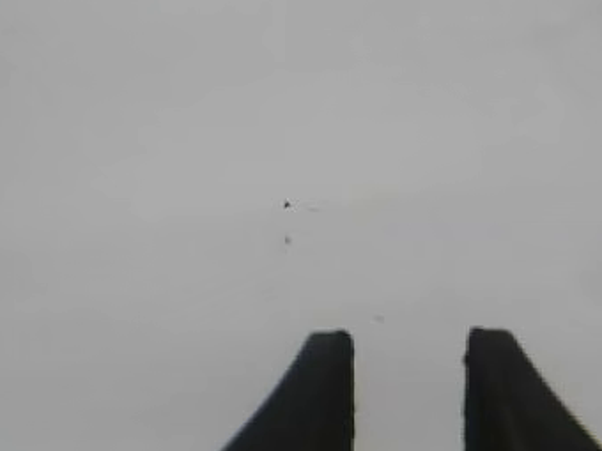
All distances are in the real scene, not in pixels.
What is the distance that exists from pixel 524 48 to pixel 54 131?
0.245m

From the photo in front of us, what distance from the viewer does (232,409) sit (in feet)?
1.258

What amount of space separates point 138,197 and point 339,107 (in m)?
0.106

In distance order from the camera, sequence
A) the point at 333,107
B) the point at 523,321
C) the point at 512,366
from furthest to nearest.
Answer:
the point at 333,107 → the point at 523,321 → the point at 512,366

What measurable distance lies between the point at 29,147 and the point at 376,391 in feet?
0.762

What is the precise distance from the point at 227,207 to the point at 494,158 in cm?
12.7

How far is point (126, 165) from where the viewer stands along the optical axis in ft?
1.529

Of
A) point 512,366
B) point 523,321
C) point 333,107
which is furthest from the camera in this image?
point 333,107

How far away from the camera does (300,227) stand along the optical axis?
1.382 ft

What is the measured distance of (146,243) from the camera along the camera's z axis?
439mm

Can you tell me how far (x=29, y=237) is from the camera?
458mm

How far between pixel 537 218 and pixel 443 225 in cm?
4.2

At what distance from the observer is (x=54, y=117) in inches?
19.49

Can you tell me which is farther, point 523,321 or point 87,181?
point 87,181

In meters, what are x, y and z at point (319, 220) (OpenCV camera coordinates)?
(0.009, -0.002, 0.420)

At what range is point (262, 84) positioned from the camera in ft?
1.546

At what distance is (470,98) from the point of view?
1.431 ft

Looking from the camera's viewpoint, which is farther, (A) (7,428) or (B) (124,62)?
(B) (124,62)

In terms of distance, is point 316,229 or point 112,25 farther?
point 112,25

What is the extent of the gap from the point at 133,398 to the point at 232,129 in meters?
0.140

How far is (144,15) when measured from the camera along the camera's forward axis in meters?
0.517

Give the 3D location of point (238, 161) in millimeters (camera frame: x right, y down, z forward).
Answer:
(-30, -31, 450)

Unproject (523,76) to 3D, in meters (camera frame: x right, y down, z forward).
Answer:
(0.108, -0.073, 0.435)
